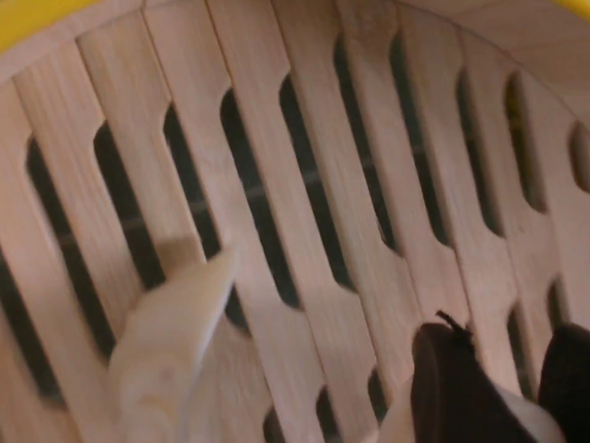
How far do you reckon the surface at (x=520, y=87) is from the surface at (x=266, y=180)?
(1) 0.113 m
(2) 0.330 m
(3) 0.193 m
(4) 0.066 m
(4)

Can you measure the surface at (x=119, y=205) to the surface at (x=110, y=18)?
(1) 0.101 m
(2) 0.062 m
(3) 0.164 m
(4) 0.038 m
(4)

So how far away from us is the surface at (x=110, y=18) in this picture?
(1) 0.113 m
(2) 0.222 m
(1)

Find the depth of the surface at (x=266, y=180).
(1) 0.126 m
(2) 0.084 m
(1)

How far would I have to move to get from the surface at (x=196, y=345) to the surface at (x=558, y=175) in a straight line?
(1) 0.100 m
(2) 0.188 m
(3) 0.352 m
(1)

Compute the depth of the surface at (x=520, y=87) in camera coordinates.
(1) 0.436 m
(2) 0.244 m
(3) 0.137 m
(3)

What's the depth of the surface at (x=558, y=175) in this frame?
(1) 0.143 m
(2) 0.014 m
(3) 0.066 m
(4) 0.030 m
(1)

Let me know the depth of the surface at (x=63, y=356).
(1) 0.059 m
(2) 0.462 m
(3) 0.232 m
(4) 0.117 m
(4)

